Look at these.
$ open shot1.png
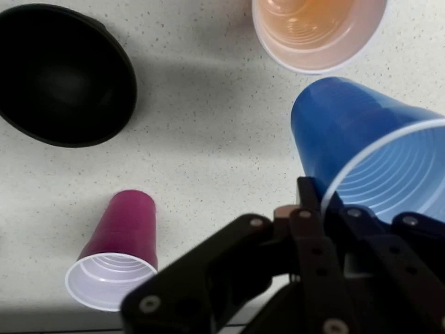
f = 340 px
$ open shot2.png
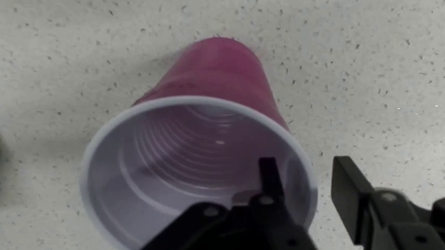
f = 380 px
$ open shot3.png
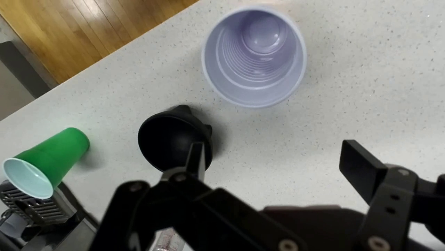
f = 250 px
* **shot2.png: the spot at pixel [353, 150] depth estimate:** 272mm
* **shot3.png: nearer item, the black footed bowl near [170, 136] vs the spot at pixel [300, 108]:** the spot at pixel [300, 108]
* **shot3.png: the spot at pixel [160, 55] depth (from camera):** 384mm
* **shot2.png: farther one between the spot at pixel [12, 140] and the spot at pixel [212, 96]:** the spot at pixel [12, 140]
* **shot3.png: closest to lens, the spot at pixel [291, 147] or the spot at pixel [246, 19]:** the spot at pixel [246, 19]
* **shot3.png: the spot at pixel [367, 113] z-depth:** 362mm
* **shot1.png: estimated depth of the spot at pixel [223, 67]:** 354mm
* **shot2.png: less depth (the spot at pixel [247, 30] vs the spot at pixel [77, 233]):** the spot at pixel [247, 30]
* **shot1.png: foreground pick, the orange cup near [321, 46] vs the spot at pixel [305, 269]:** the spot at pixel [305, 269]
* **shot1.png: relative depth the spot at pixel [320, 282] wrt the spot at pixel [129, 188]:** -354mm
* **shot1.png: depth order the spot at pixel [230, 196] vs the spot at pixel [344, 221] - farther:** the spot at pixel [230, 196]
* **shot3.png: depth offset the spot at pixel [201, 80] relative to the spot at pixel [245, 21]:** 82mm
